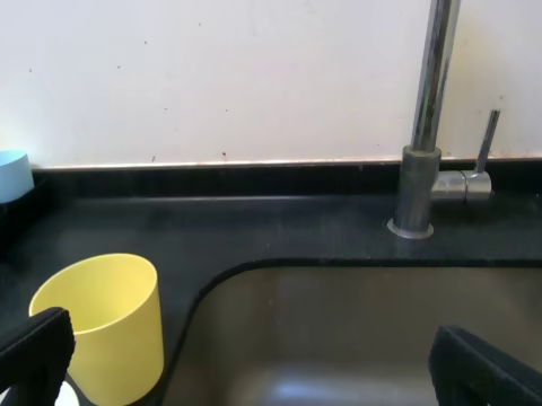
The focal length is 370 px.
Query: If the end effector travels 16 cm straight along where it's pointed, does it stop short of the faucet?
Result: yes
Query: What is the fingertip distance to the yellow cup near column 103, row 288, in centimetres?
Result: The separation between the fingertips and the yellow cup near column 103, row 288 measures 20.6 cm.
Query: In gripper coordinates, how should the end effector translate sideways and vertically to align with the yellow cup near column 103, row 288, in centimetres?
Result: The sideways and vertical offset from the gripper's axis to the yellow cup near column 103, row 288 is 11.1 cm to the left and 10.5 cm down.
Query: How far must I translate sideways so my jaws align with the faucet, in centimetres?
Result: The left/right gap between the gripper fingers and the faucet measures 17.4 cm to the right.
